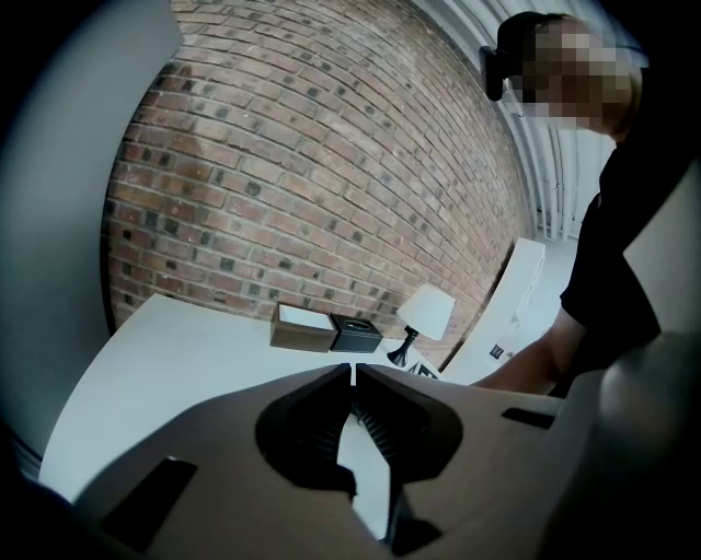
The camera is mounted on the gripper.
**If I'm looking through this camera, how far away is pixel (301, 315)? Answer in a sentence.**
It's about 54.5 centimetres away.

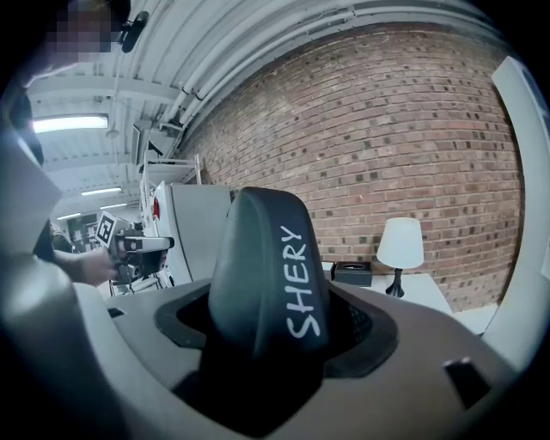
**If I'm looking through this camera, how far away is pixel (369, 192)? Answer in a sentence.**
It's about 61.6 centimetres away.

